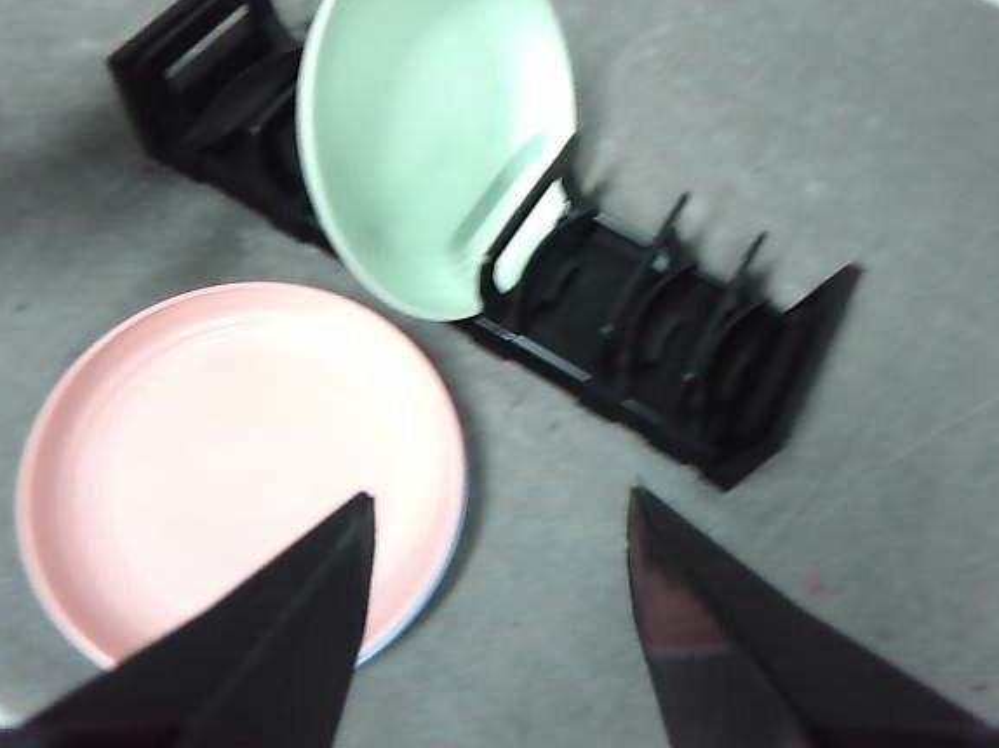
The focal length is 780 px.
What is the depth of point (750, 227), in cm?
51.4
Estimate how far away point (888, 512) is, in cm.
43.3
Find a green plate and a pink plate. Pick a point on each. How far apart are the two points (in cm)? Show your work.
Green plate: at (437, 86), depth ≈ 42.1 cm
Pink plate: at (235, 409), depth ≈ 42.0 cm
Gap across the image ≈ 20.4 cm
Depth gap = 42.1 - 42.0 = 0.1 cm
Straight-line distance = sqrt(gap across the image^2 + depth gap^2) = sqrt(20.4^2 + 0.1^2) = 20.4 cm
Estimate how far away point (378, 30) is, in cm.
37.3
